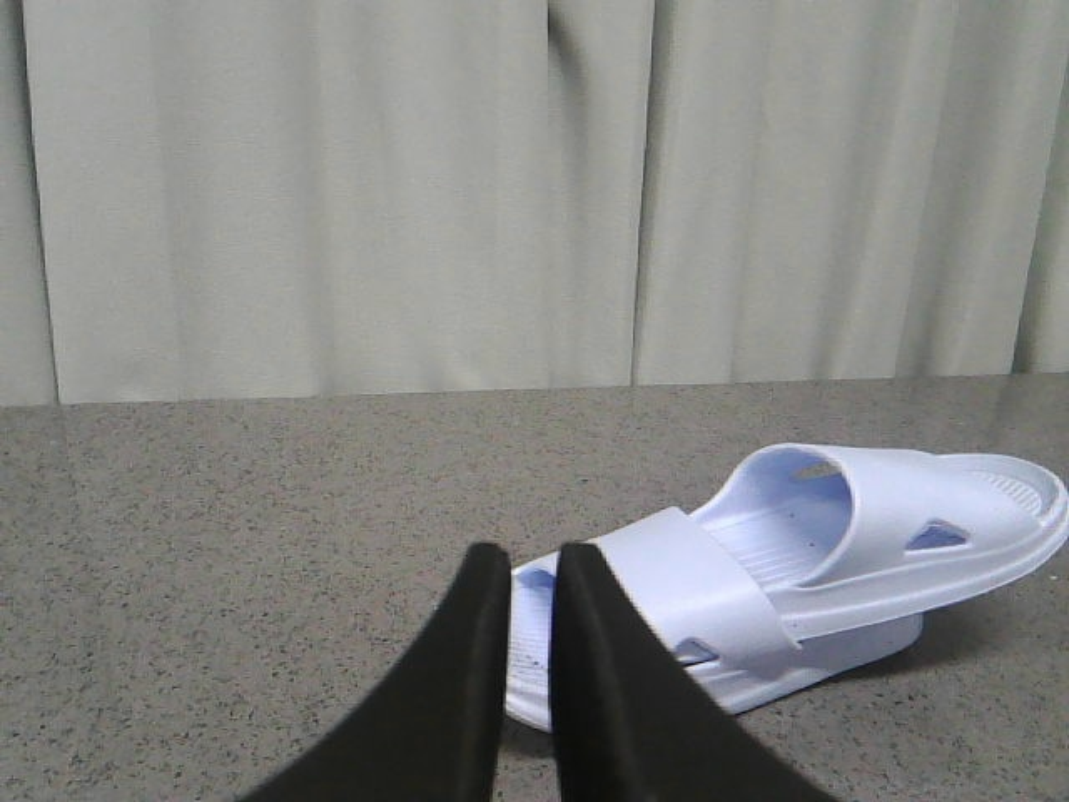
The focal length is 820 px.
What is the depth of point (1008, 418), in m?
0.699
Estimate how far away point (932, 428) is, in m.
0.669
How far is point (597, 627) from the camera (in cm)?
8.9
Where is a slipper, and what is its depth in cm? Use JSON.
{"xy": [795, 580], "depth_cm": 33.8}
